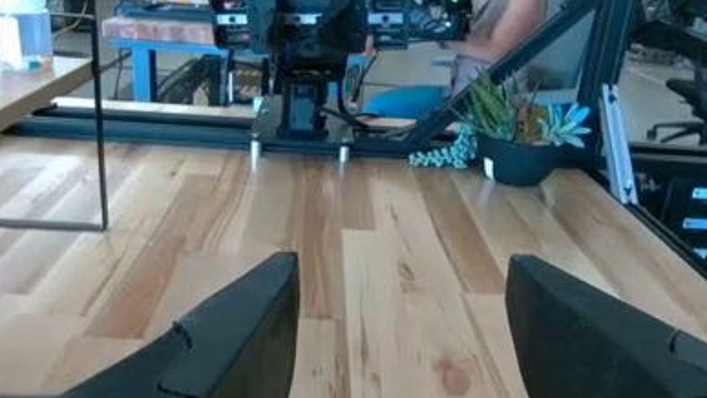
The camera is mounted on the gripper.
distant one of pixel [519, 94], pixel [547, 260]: Pixel [519, 94]
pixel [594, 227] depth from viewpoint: 60 centimetres
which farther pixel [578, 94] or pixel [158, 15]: Pixel [158, 15]
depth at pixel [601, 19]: 68 centimetres
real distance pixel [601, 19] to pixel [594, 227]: 26 centimetres
